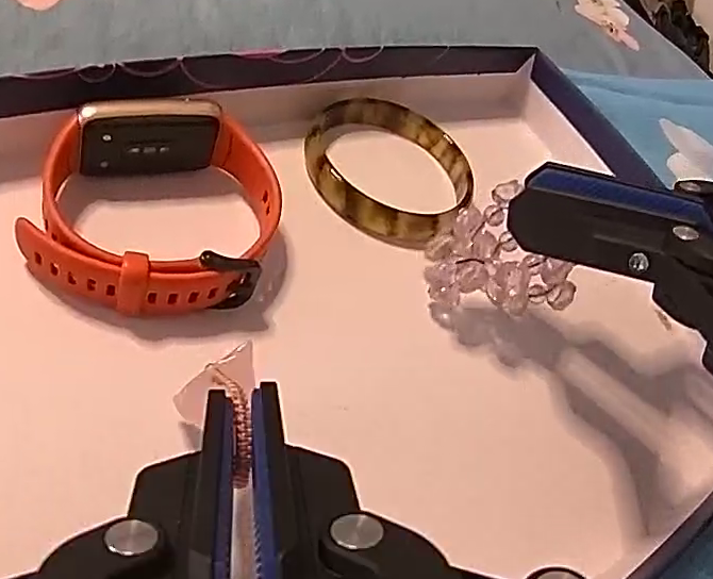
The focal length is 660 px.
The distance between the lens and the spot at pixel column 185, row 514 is 9 cm.
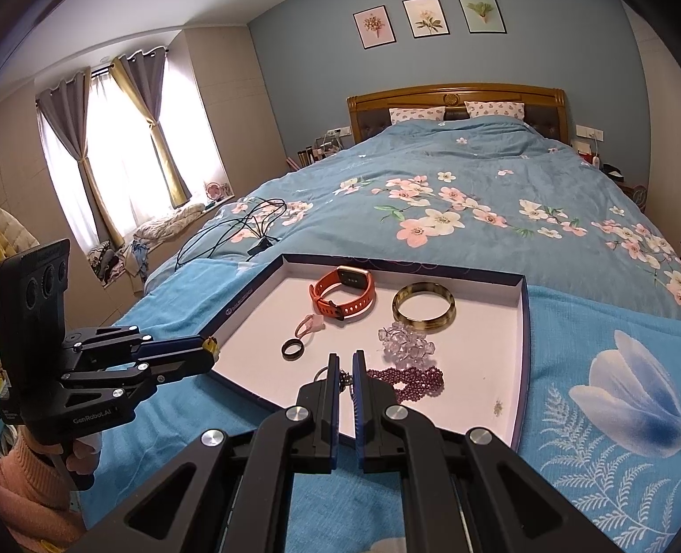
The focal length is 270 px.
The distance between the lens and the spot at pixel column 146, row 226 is 180 cm.
